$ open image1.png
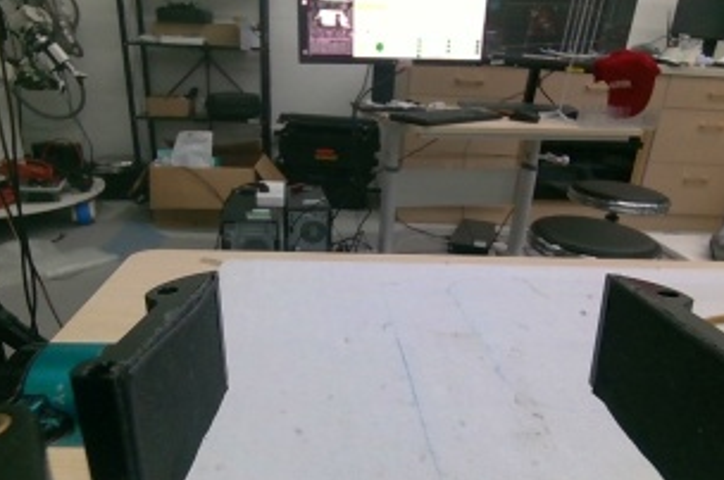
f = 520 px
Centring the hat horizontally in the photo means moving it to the left.
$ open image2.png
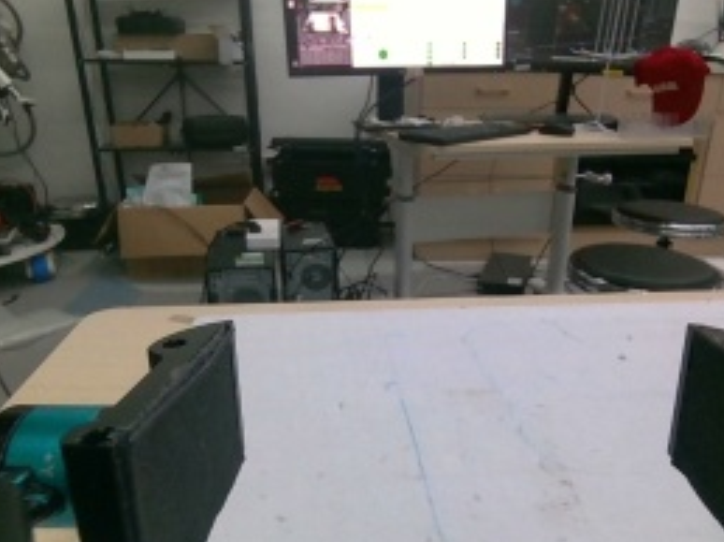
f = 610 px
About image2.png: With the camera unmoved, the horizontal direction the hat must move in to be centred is left.
